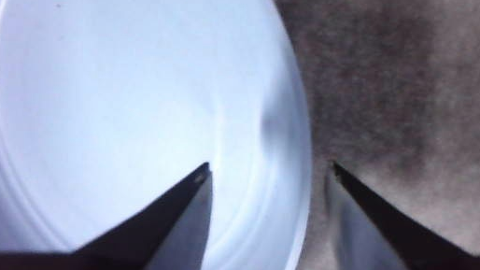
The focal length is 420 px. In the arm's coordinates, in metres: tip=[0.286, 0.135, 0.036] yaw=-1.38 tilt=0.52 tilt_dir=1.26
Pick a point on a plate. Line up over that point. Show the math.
Plate: at (130, 60)
Where the gripper would land: (281, 187)
Error right in the image ≈ -0.059 m
Error up in the image ≈ 0.037 m
Image right, in the arm's axes = (cos(yaw), sin(yaw)) = (cos(-1.38), sin(-1.38)) = (0.190, -0.982)
Image up, in the arm's axes = (-sin(yaw), cos(yaw)) = (0.982, 0.190)
Move = error right × image right + error up × image up = -0.059 × (0.190, -0.982) + 0.037 × (0.982, 0.190) = (0.025, 0.065) m
New position = tip + move = (0.286, 0.135) + (0.025, 0.065) = (0.311, 0.200) m
Length of the move = √(0.025² + 0.065²) = 0.070 m
Already lined up (within 0.02 m)? 0.070 ≥ 0.02, so no
